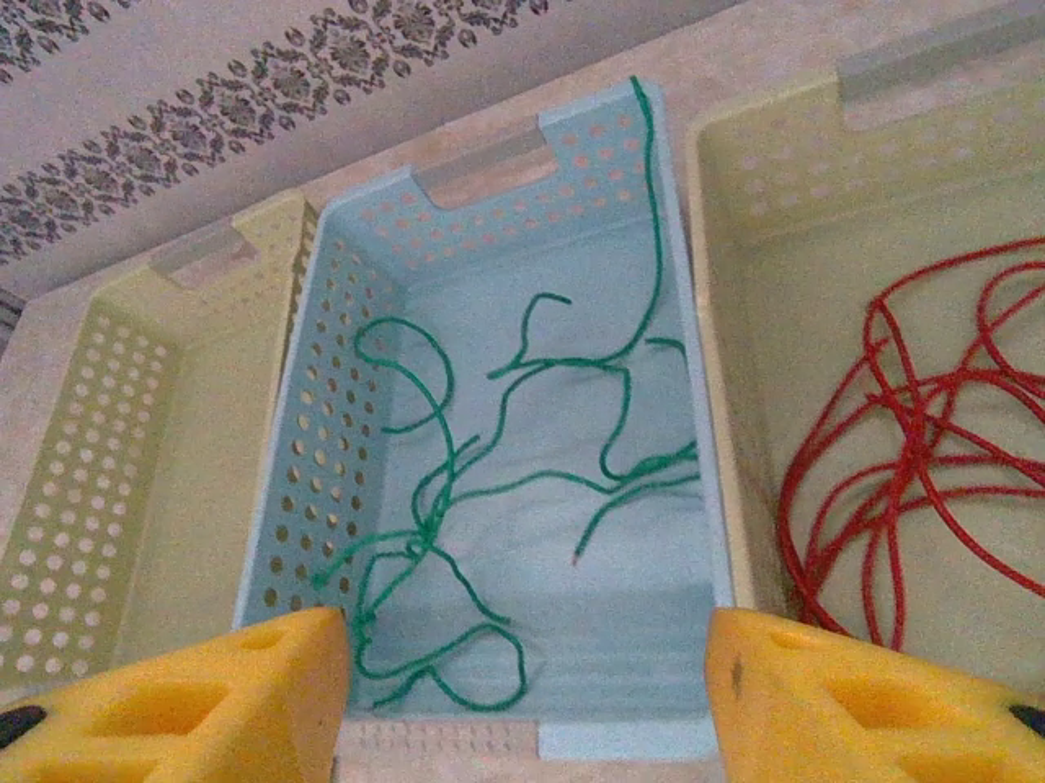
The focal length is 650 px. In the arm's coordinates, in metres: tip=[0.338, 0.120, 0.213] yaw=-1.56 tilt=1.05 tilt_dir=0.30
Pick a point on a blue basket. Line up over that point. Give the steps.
Blue basket: pixel (325, 441)
Where the gripper would land: (752, 719)
Error right in the picture ≈ -0.189 m
Error up in the picture ≈ 0.137 m
Picture right, in the arm's axes = (cos(yaw), sin(yaw)) = (cos(-1.56), sin(-1.56)) = (0.011, -1.000)
Picture up, in the arm's axes = (-sin(yaw), cos(yaw)) = (1.000, 0.011)
Move = error right * picture right + error up * picture up = -0.189 * (0.011, -1.000) + 0.137 * (1.000, 0.011) = (0.135, 0.191) m
Target = tip + move = (0.338, 0.120) + (0.135, 0.191) = (0.473, 0.311) m
Distance to move = sqrt(0.135^2 + 0.191^2) = 0.234 m
Lined up before the move (within 0.02 m)? 0.234 >= 0.02, so no
